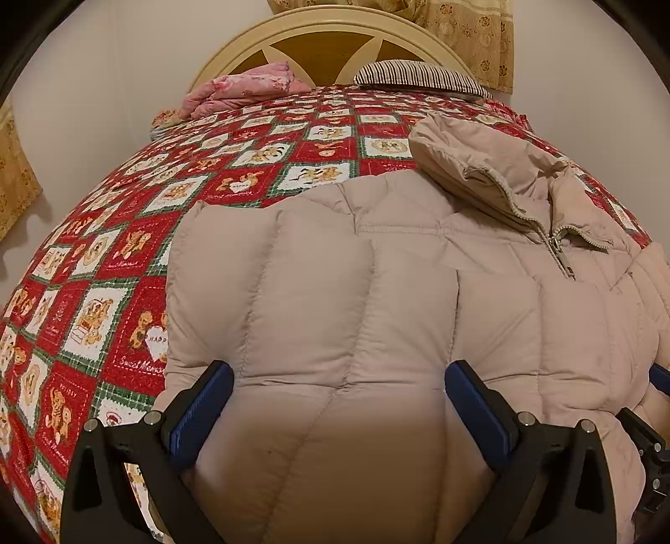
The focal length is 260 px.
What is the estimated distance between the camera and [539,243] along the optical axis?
15.4cm

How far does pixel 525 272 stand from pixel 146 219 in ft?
1.20

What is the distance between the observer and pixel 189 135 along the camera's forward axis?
0.58 m

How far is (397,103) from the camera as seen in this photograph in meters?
0.63

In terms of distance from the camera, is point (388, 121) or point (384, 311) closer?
point (384, 311)

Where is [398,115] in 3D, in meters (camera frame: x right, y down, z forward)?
(0.138, -0.384, 0.469)

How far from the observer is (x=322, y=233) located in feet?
0.39

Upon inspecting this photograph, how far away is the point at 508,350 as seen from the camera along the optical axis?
97mm

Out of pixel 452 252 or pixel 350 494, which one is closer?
pixel 350 494

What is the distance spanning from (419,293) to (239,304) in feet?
0.26

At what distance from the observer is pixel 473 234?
0.507ft

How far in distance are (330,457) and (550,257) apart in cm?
19.7

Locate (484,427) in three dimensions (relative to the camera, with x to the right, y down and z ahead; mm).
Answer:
(47, 44, 64)

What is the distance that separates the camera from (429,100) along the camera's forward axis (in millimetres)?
716

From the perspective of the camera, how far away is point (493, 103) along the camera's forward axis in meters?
1.00

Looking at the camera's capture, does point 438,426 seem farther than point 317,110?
No

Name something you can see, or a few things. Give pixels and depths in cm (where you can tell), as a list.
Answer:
- pink folded blanket (247, 87): 77.3 cm
- cream headboard (330, 42)
- jacket (335, 293): 10.7 cm
- striped pillow (418, 75): 79.0 cm

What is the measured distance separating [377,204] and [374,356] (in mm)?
112
